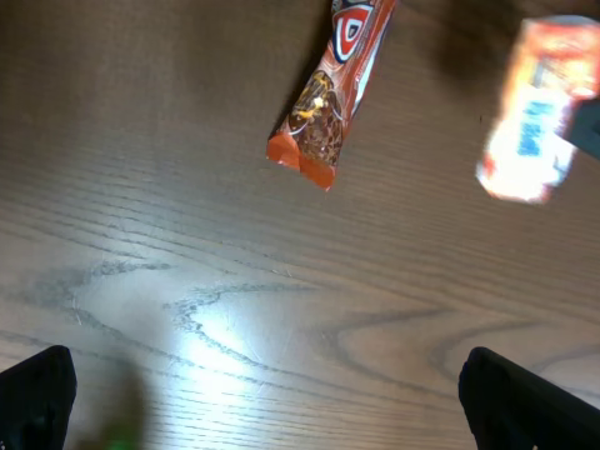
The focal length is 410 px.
To be level with the orange packet @ [566, 43], the gripper must still advance 5.0 inches.
Moving straight along its axis, the tool tip reaches the level of the orange pack @ [305, 144] after 7.0 inches.
Depth aside, aligning with the orange packet @ [566, 43] needs a move of 5.3 inches to the right and 2.6 inches up.
The side offset from the fingertips to the orange pack @ [305, 144] works out to 1.0 inches to the right.
